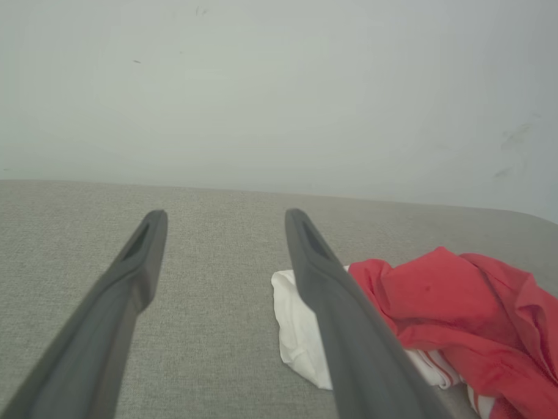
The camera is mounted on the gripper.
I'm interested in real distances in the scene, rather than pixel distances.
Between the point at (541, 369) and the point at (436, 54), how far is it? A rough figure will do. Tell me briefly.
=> Approximately 58 cm.
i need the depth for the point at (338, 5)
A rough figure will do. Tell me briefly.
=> Around 52 cm.
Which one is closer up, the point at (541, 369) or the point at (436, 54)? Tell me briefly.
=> the point at (541, 369)
